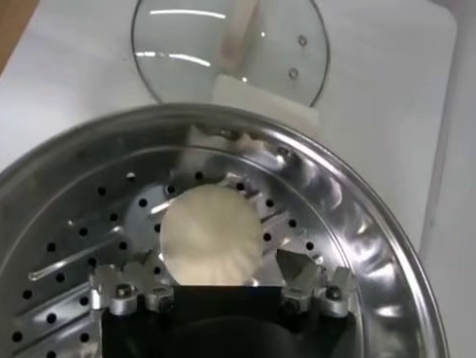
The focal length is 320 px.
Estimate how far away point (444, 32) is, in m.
0.506
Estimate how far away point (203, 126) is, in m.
0.205
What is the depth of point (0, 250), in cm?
21.7
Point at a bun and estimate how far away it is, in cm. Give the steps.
Position in the image: (211, 235)
Opposite edges: (159, 234), (263, 234)
Size in the image = 263 - 159 = 104 px
Real size ~ 7.3 cm
Depth = focal length * real size / size in the image = 320 * 7.3 / 104 = 22.5 cm
